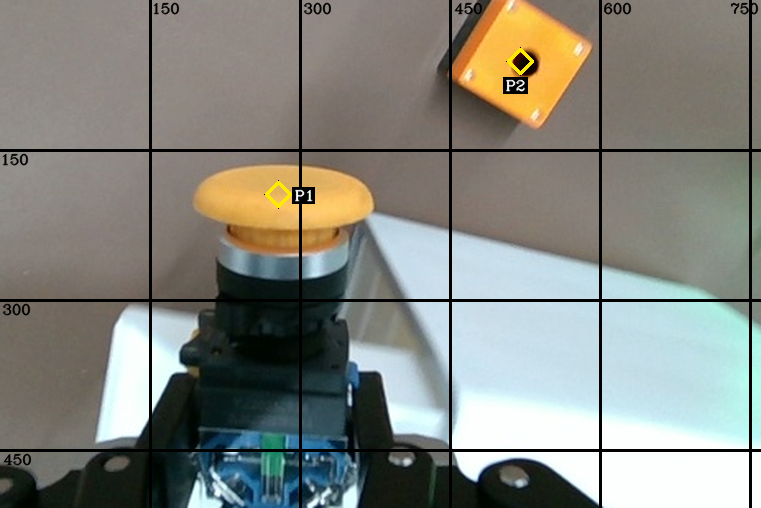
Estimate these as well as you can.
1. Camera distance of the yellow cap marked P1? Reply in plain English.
The yellow cap marked P1 sits 0.139 m from the camera.
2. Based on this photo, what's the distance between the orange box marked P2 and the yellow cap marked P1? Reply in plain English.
The straight-line distance between the orange box marked P2 and the yellow cap marked P1 is 0.392 m.
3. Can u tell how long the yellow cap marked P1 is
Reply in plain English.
The longest side of the yellow cap marked P1 is approximately 0.039 m.
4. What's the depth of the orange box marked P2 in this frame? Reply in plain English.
Seen from the camera, the orange box marked P2 lies at a depth of 0.484 m.
